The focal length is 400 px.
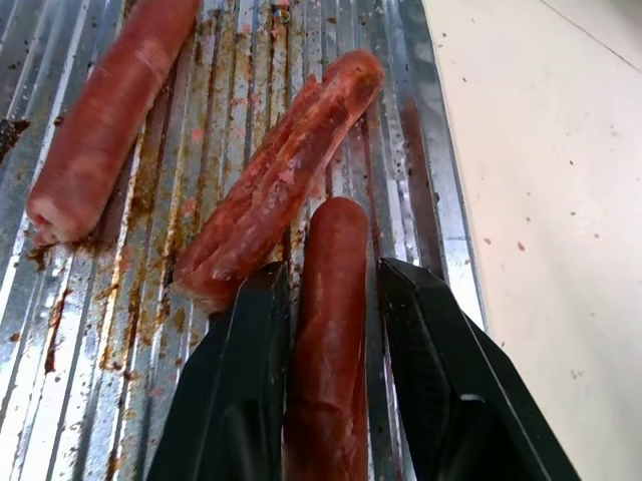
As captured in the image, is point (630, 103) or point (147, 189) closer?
point (147, 189)

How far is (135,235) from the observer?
0.343 feet

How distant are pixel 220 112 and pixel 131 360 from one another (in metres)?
0.077

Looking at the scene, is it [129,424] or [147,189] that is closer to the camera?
[129,424]

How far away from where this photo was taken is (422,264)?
11.2 centimetres

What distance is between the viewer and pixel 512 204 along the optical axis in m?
0.128

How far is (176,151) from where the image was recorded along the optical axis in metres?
0.116

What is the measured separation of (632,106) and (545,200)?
0.068 metres

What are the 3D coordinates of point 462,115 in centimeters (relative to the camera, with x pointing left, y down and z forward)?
(-5.3, -4.4, 14.0)

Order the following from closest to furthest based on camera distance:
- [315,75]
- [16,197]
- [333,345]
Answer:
[333,345], [16,197], [315,75]

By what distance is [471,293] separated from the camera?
0.110 meters

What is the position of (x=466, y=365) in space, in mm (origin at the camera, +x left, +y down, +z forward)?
(-24, 20, 61)

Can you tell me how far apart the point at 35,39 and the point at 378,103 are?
0.372 ft

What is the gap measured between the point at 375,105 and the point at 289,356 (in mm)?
90

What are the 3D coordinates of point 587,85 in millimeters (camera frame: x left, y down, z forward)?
(-109, -62, 157)

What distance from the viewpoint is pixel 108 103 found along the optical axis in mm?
104

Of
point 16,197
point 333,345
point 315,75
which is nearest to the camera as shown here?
point 333,345

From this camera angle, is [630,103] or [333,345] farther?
[630,103]

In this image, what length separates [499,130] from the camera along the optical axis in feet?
0.460

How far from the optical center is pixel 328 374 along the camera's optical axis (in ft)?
0.258

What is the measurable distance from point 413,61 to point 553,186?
0.219 ft

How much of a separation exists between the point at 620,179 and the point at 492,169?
0.049 meters

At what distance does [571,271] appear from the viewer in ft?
0.399
